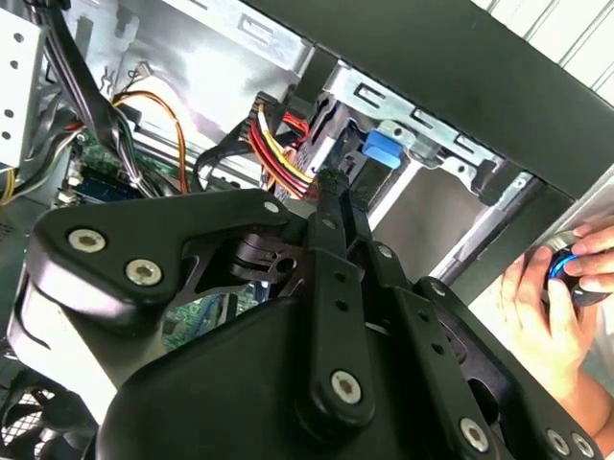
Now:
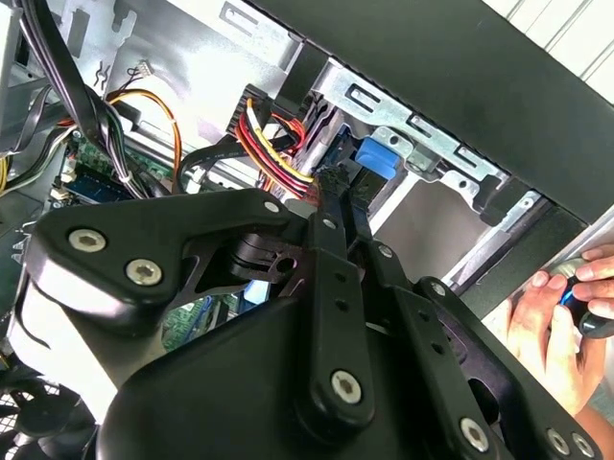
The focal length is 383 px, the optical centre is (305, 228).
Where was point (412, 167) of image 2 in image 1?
[414, 155]
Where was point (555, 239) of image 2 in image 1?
[547, 214]
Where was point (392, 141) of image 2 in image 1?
[396, 133]
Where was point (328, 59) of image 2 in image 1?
[338, 62]
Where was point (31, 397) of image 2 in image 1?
[51, 395]
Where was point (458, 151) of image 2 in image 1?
[457, 140]
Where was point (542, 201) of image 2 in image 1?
[534, 181]
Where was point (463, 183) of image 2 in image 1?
[462, 168]
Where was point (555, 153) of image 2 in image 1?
[544, 137]
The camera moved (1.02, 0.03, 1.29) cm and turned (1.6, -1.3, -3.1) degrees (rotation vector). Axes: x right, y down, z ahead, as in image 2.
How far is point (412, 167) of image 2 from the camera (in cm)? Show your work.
Same point in image 1: (414, 155)
Lens distortion: small
With the camera's turn undone = (414, 155) rotated by (-1.6, 1.3, 3.1) degrees = (426, 172)
Parallax in x = 426 - 412 = 14 px
Pixels from centre = 426 - 305 = 121 px
Depth = (focal length * move right - pixels from centre * move ahead) / parallax = (383 * 1.02 - 121 * 1.29) / 14 = (390.66 - 156.09) / 14 = 234.57 / 14 = 16.8 cm
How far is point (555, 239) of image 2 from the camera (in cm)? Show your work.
Same point in image 1: (547, 214)
Lens distortion: small
With the camera's turn undone = (547, 214) rotated by (-1.6, 1.3, 3.1) degrees = (559, 238)
Parallax in x = 559 - 555 = 4 px, too small to triangulate
Estimated depth ~ 15.1 cm
